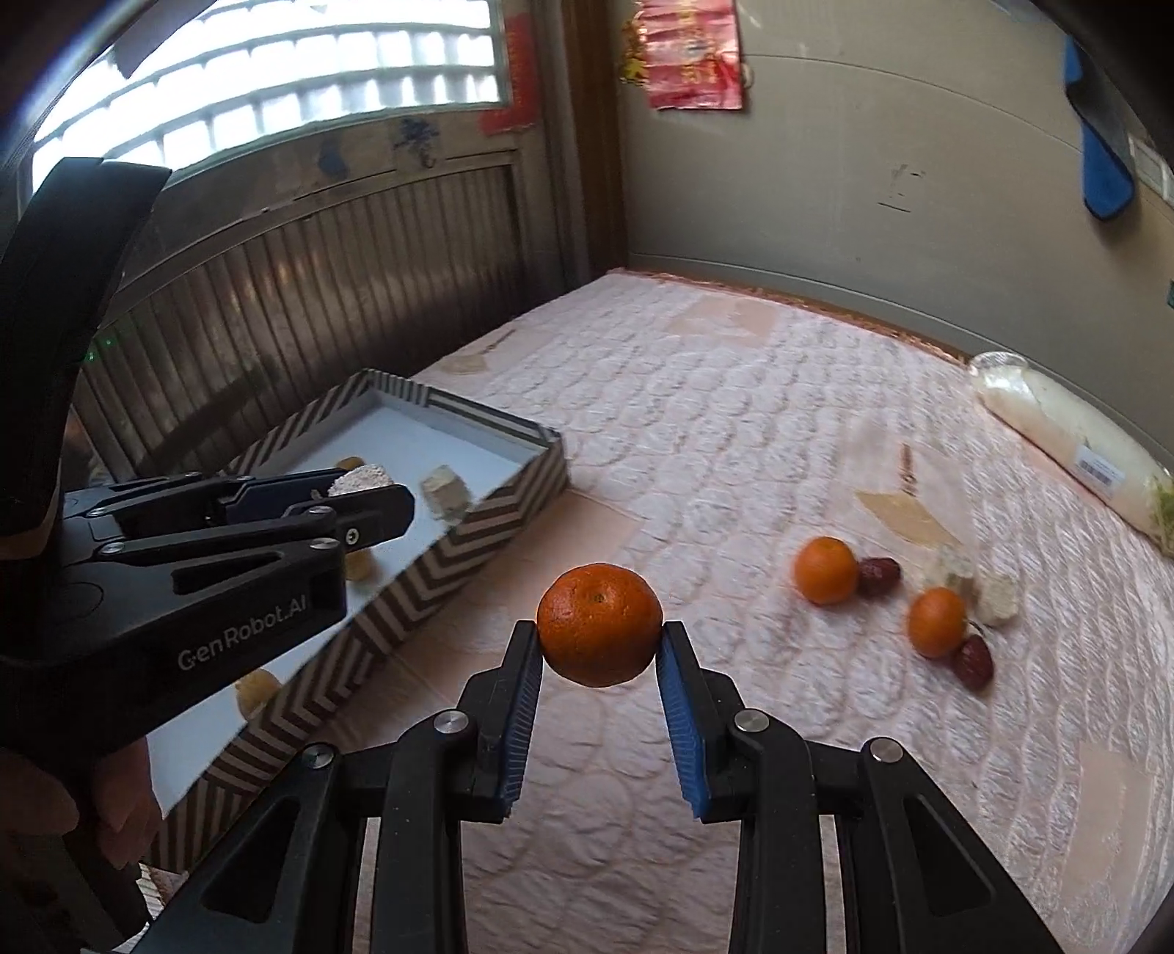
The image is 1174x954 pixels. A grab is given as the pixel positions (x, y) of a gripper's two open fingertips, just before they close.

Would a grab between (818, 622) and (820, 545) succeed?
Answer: Yes

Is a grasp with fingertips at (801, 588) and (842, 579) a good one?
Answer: No

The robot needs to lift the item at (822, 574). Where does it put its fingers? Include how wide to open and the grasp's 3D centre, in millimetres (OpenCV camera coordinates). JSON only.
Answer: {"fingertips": [[772, 599], [865, 569]], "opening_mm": 57, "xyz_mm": [111, 30, 195]}

